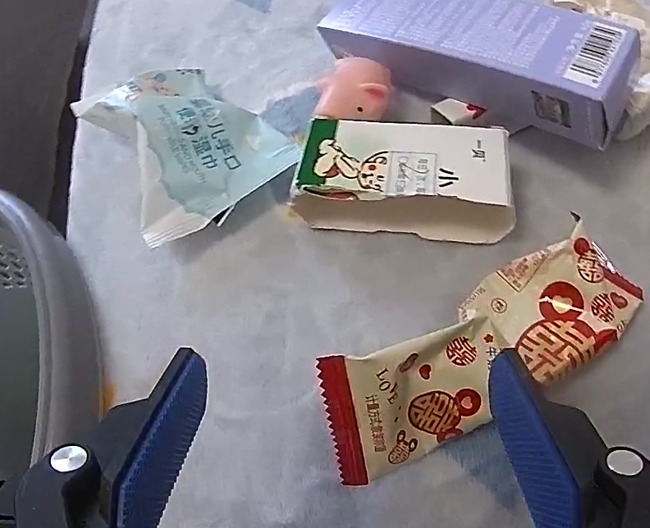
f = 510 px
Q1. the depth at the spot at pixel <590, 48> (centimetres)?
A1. 15.8cm

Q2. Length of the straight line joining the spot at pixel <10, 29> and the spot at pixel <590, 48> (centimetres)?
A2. 69.5cm

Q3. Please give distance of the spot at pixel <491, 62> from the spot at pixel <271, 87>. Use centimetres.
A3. 12.4cm

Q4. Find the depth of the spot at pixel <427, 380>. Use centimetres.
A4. 14.7cm

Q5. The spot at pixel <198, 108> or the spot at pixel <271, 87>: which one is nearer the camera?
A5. The spot at pixel <198, 108>

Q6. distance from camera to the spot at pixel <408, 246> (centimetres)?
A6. 19.8cm

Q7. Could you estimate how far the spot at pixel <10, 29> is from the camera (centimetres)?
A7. 53.6cm

